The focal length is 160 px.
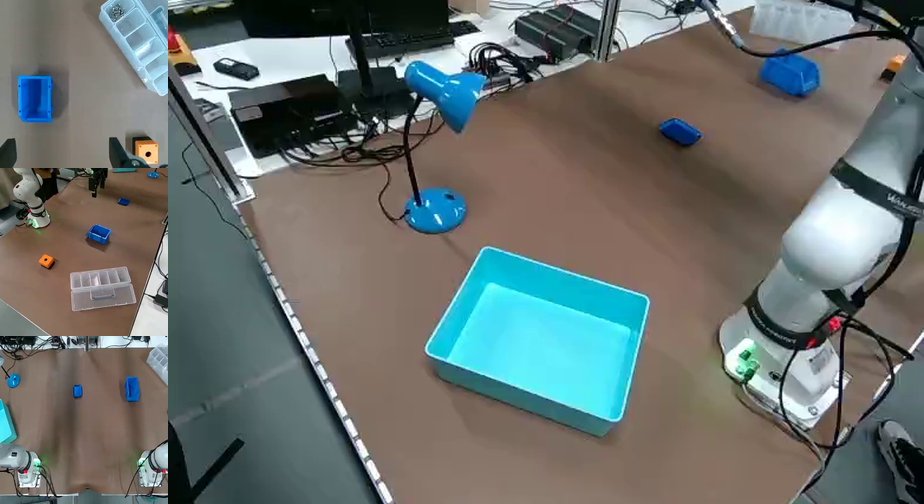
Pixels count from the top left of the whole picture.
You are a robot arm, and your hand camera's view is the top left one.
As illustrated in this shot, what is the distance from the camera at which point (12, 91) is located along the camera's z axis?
0.599m

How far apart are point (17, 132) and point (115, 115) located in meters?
0.398

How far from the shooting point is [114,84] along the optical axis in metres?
0.619

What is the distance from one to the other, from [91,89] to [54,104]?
154 mm

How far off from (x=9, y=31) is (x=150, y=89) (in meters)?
0.576

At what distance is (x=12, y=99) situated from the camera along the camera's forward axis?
1.974 ft

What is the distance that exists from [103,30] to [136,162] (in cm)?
55.7

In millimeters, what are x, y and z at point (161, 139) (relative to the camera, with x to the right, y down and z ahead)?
(309, 222, 654)

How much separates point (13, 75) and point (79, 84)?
0.258 metres

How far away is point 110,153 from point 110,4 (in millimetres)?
504

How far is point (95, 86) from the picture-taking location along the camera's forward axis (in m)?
0.615

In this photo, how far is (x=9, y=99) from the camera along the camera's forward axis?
0.601 meters

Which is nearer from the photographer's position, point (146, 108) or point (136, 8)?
point (136, 8)

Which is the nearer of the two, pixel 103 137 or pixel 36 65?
pixel 36 65

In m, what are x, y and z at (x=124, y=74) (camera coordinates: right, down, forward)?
(0.156, -0.037, 0.617)

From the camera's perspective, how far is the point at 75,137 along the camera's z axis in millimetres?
633

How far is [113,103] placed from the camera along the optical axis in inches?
24.68

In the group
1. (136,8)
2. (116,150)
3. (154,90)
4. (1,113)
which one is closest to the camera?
(116,150)

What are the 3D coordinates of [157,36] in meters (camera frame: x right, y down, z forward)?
(0.232, -0.152, 0.518)

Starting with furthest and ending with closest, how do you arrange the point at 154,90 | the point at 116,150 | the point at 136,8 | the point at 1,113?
the point at 1,113, the point at 154,90, the point at 136,8, the point at 116,150

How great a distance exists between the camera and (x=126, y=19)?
0.576 m

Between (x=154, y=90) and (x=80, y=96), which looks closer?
(x=154, y=90)

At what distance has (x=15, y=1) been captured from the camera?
56.4cm
